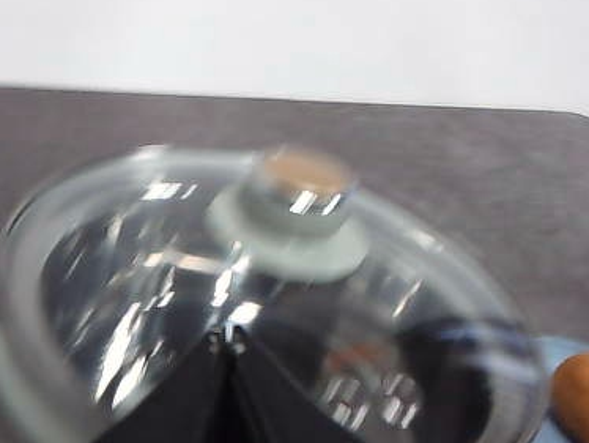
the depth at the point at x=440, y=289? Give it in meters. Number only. 0.364
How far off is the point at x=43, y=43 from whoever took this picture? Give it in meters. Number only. 0.740
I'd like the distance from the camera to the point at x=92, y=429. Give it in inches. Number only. 8.7
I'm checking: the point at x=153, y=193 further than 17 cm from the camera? yes
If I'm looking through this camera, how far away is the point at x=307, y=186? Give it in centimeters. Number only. 28.6
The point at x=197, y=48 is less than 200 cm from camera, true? yes
